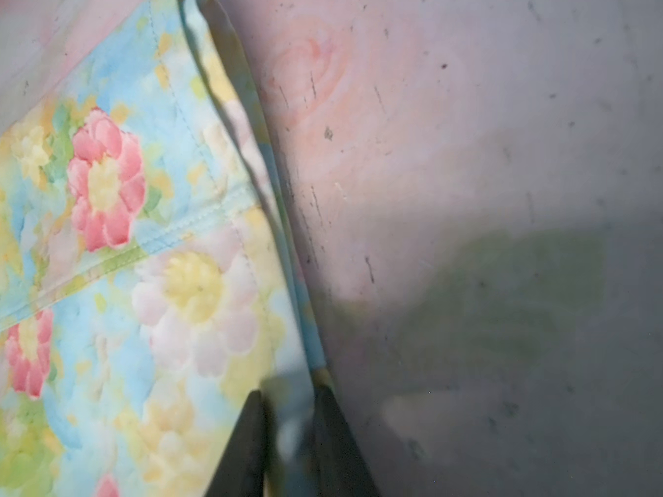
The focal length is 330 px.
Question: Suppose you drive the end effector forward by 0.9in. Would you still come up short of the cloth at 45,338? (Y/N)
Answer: Y.

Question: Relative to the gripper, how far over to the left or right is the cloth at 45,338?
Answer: Left 4in.

